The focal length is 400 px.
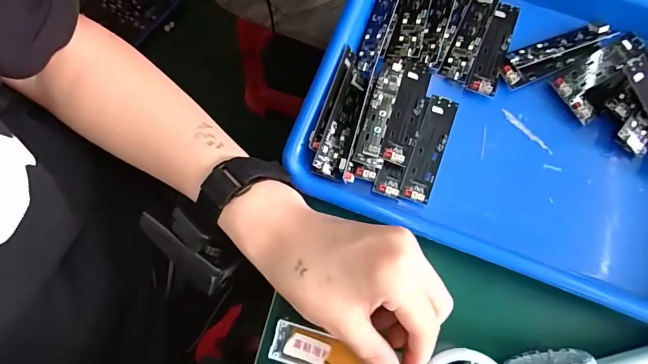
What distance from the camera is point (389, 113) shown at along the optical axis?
319mm

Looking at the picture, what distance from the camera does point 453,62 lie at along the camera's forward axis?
33.7 cm

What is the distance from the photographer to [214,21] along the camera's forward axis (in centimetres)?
115.6

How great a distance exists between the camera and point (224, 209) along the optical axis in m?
0.25

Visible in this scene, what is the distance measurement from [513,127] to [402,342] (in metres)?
0.20

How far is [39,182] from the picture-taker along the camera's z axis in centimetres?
26.8

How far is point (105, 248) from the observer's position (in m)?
0.32

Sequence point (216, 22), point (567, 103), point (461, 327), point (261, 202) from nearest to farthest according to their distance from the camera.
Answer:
point (261, 202) < point (461, 327) < point (567, 103) < point (216, 22)

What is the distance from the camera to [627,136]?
1.009ft

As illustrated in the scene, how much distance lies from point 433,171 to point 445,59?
0.328 ft

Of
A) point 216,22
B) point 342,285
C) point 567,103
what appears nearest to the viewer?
point 342,285

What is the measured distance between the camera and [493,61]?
0.33 meters

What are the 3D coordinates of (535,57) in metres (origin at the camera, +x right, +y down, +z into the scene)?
(0.174, -0.102, 0.326)

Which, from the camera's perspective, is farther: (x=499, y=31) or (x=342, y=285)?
(x=499, y=31)

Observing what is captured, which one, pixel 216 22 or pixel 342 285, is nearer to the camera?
pixel 342 285

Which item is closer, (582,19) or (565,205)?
(565,205)

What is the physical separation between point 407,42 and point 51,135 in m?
0.30

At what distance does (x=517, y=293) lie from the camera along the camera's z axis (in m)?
0.30

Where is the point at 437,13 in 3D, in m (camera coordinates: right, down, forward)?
(0.097, -0.144, 0.338)

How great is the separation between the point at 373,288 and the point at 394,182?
0.11m

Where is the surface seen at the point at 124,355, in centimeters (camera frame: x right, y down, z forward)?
(-17.3, 15.0, 34.3)

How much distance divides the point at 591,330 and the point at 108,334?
38.3cm

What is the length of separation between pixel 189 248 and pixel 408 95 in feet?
0.67
